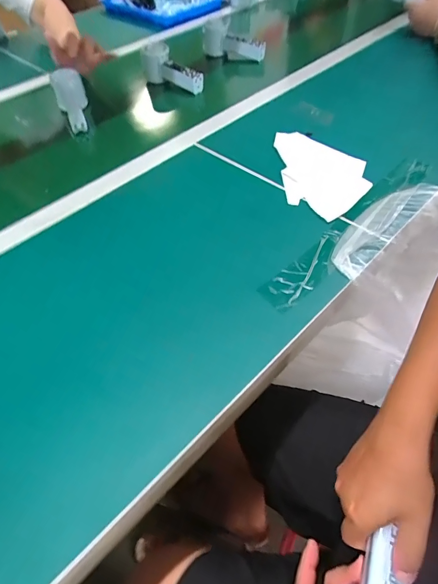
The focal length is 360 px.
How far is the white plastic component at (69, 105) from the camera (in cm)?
68.1
